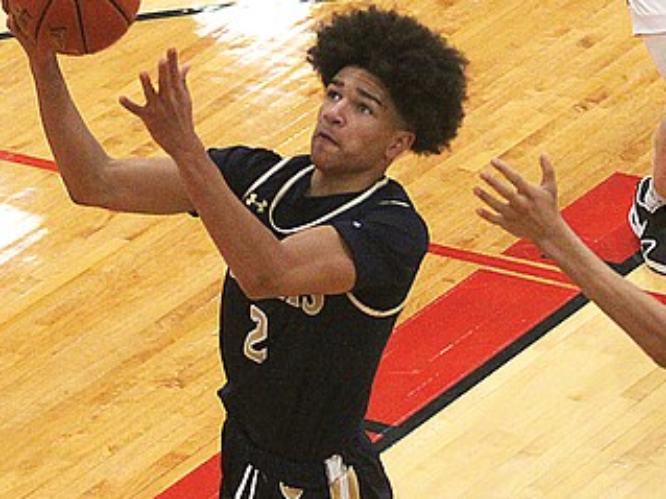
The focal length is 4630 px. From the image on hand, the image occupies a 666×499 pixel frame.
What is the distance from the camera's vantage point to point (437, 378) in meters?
13.7

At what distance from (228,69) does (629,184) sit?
7.31ft

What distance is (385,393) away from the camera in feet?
44.7

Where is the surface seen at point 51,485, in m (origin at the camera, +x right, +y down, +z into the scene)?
(-0.80, 0.67, 13.19)

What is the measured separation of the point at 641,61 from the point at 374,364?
7.12 metres

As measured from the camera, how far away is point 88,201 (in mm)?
9519

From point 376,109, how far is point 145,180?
0.52 metres

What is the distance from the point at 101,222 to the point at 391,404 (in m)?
2.32

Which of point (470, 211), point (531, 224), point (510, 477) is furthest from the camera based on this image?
point (470, 211)

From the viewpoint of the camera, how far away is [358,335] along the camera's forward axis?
946 cm

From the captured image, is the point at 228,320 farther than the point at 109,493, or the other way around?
the point at 109,493

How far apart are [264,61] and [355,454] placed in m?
7.39

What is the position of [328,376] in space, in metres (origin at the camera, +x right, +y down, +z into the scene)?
(-0.01, 0.26, 9.54)

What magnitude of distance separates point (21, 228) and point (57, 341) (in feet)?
3.85

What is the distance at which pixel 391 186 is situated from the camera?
9508mm

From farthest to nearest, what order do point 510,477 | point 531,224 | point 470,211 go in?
point 470,211 → point 510,477 → point 531,224

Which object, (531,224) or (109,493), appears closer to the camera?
(531,224)

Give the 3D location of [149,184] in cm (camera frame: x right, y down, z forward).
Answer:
(-38, -13, 954)

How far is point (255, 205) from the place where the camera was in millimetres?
9548

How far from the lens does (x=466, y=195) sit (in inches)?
608

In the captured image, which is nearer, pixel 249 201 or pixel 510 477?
pixel 249 201

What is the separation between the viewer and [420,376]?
13.7 metres

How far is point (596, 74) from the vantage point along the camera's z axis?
16.5 meters
